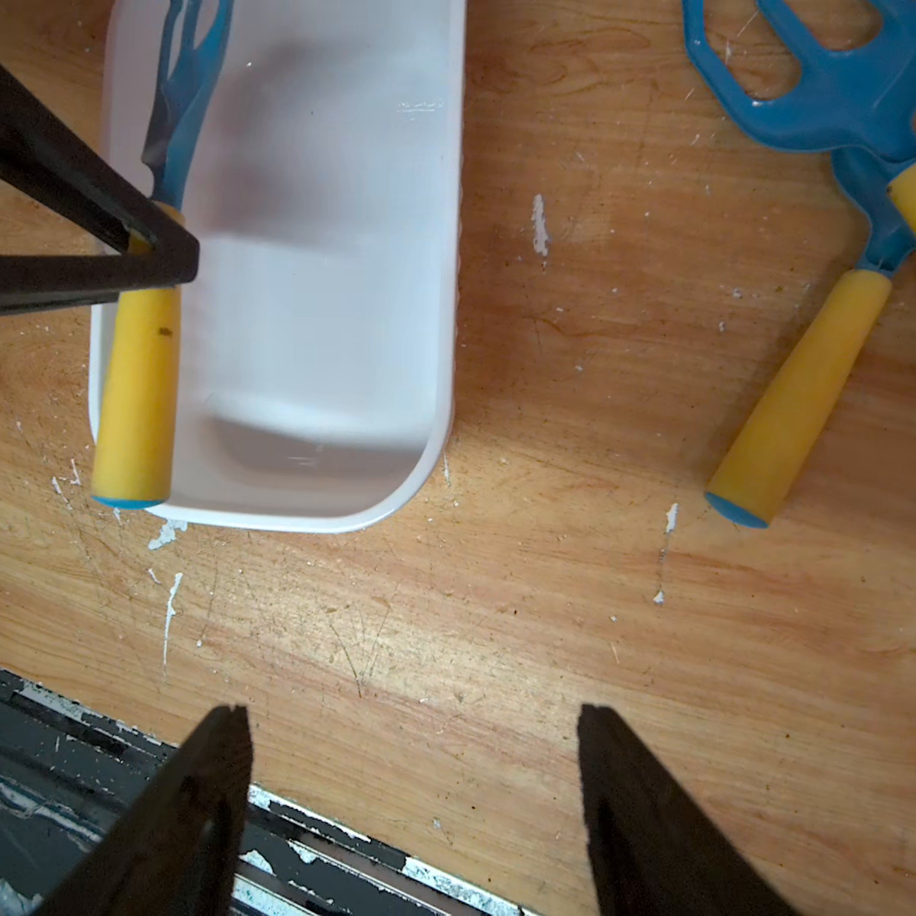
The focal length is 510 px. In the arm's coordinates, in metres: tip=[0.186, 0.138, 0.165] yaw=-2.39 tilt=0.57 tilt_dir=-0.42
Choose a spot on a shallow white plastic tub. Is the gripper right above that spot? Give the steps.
Shallow white plastic tub: at (324, 176)
Where the gripper would land: (504, 580)
Offset right in the image ~ -0.094 m
Offset up in the image ~ 0.193 m
Image right, in the arm's axes = (cos(yaw), sin(yaw)) = (cos(-2.39), sin(-2.39)) = (-0.731, -0.683)
Image up, in the arm's axes = (-sin(yaw), cos(yaw)) = (0.683, -0.731)
Move = offset right * image right + offset up * image up = -0.094 * (-0.731, -0.683) + 0.193 * (0.683, -0.731) = (0.201, -0.077) m
Target = tip + move = (0.186, 0.138) + (0.201, -0.077) = (0.387, 0.061) m
Distance to move = sqrt(0.201**2 + (-0.077)**2) = 0.215 m
Lined up (within 0.02 m)? 0.215 >= 0.02, so no
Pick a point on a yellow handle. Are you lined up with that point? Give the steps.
Yellow handle: at (752, 482)
Where the gripper would land: (504, 580)
Offset right in the image ~ 0.100 m
Offset up in the image ~ 0.045 m
Image right, in the arm's axes = (cos(yaw), sin(yaw)) = (cos(-2.39), sin(-2.39)) = (-0.731, -0.683)
Image up, in the arm's axes = (-sin(yaw), cos(yaw)) = (0.683, -0.731)
Move = offset right * image right + offset up * image up = 0.100 * (-0.731, -0.683) + 0.045 * (0.683, -0.731) = (-0.042, -0.101) m
Target = tip + move = (0.186, 0.138) + (-0.042, -0.101) = (0.144, 0.037) m
Distance to move = sqrt((-0.042)**2 + (-0.101)**2) = 0.109 m
Lined up (within 0.02 m)? 0.109 >= 0.02, so no
